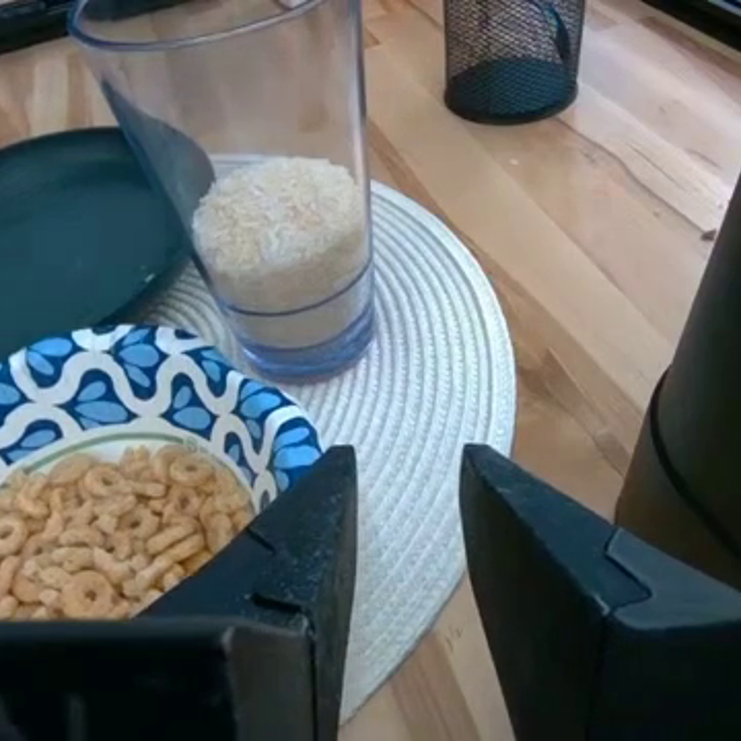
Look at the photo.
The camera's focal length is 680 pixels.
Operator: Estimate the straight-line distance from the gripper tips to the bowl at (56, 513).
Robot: Around 0.175 metres to the bowl at (56, 513).
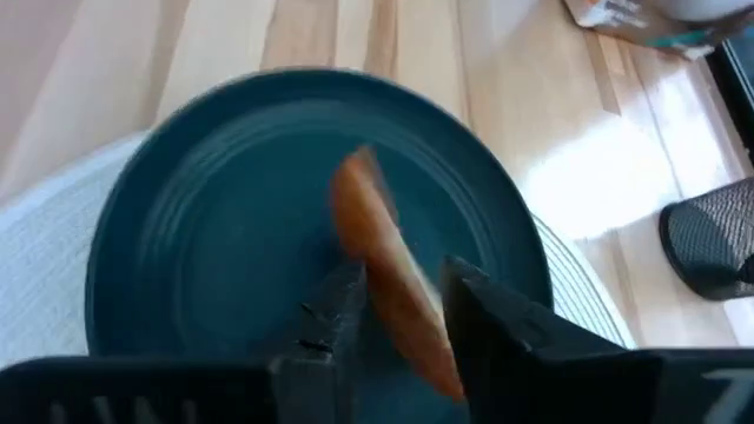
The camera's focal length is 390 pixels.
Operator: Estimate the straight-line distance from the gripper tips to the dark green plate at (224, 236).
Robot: Around 0.093 metres to the dark green plate at (224, 236).
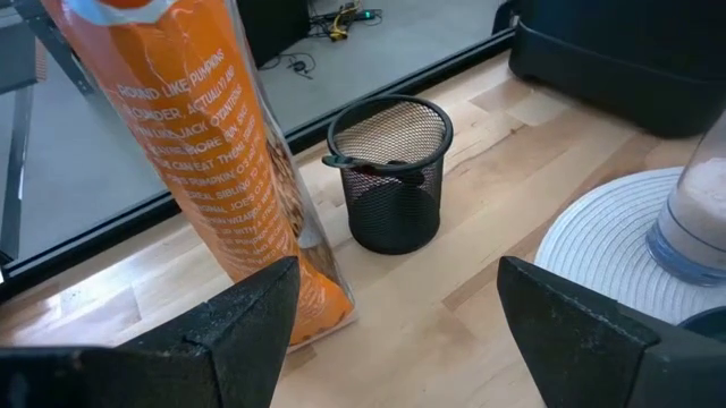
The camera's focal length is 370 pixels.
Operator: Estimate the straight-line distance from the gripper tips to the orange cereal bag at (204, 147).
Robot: Around 0.067 metres to the orange cereal bag at (204, 147).
